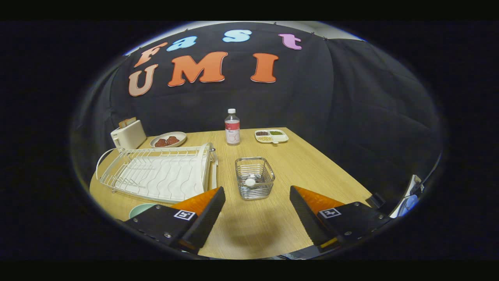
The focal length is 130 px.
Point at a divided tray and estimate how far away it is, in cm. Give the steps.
Location: (271, 136)
Edges: (255, 136), (288, 136)
Span in pixels = 288 - 255 = 33 px
Physical span ~ 16.0 cm
Distance = focal length * physical span / span in pixels = 130 * 16.0 / 33 = 63.0 cm
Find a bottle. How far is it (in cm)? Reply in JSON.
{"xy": [232, 127], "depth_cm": 48.3}
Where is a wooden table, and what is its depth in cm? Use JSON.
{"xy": [331, 171], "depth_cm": 36.0}
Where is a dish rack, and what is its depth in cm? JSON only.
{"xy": [156, 171], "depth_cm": 32.9}
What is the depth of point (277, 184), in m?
0.32
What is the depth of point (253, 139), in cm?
59.5
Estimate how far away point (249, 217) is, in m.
0.23
